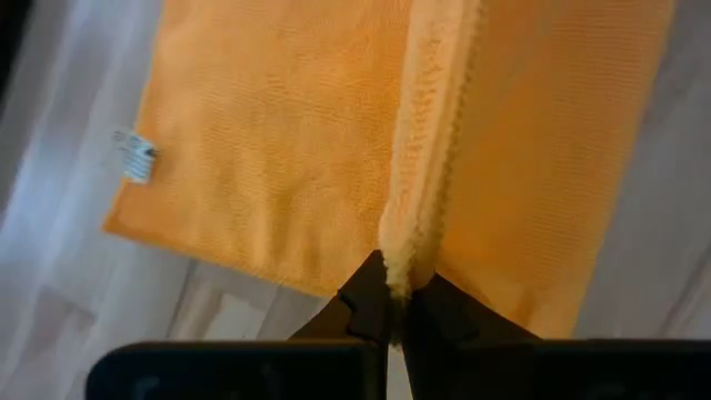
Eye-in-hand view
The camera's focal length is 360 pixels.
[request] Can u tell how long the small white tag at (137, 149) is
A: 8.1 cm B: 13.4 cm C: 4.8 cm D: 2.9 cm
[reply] D
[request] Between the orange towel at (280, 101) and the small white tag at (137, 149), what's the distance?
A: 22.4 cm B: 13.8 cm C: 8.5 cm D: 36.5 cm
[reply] C
